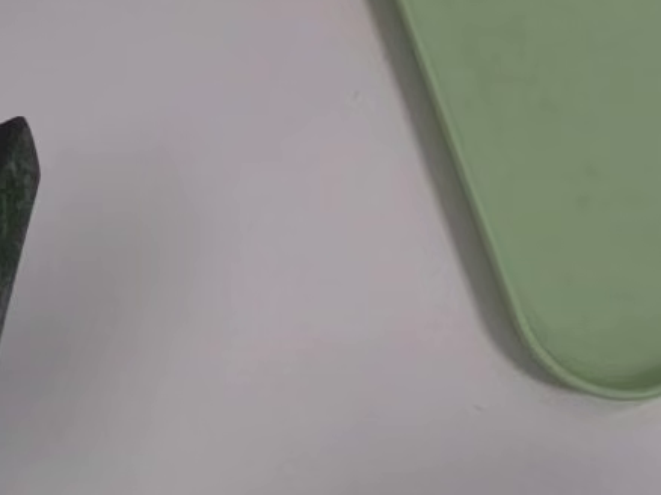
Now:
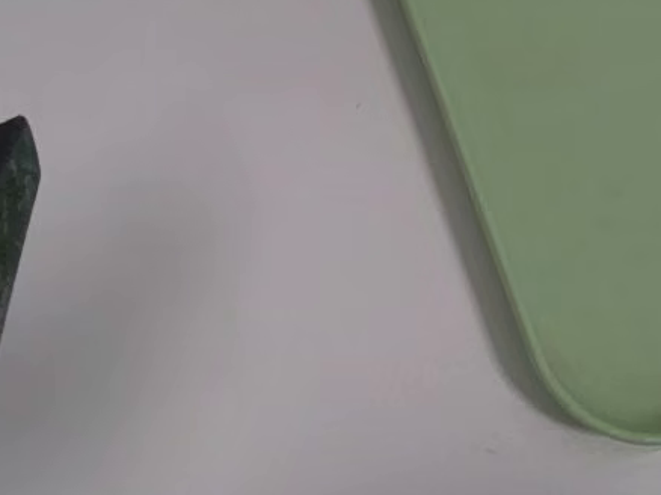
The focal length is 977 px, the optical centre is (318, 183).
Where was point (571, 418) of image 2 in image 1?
[554, 379]
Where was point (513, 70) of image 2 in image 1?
[499, 60]
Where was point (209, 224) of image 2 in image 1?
[219, 203]
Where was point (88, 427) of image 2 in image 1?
[110, 389]
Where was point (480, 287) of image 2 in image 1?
[469, 259]
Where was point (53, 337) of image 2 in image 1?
[78, 307]
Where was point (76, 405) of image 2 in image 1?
[99, 369]
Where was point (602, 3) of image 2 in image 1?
out of view
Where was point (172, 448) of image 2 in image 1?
[188, 408]
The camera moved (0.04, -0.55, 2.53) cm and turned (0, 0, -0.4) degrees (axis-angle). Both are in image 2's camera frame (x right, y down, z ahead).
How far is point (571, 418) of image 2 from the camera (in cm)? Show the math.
Match in image 1: (554, 379)
Lens distortion: small
Corrected for the turn = (554, 379) rotated by (0, 0, 0.4) degrees = (553, 381)
Shift in y = 381 - 418 = -37 px
Pixels from centre = 381 - 183 = 198 px
Depth = (focal length × move down - pixels from centre × move ahead) / shift = (977 × (-0.55) - 198 × 2.53) / (-37) = (-537.35 - 500.94) / (-37) = -1038.29 / (-37) = 28.1 cm
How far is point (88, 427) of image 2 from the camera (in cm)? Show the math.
Match in image 1: (110, 389)
Lens distortion: small
Corrected for the turn = (110, 389) rotated by (0, 0, 0.4) degrees = (109, 388)
Shift in y = 388 - 427 = -39 px
Pixels from centre = 388 - 183 = 205 px
Depth = (focal length × move down - pixels from centre × move ahead) / shift = (977 × (-0.55) - 205 × 2.53) / (-39) = (-537.35 - 518.65) / (-39) = -1056 / (-39) = 27.1 cm
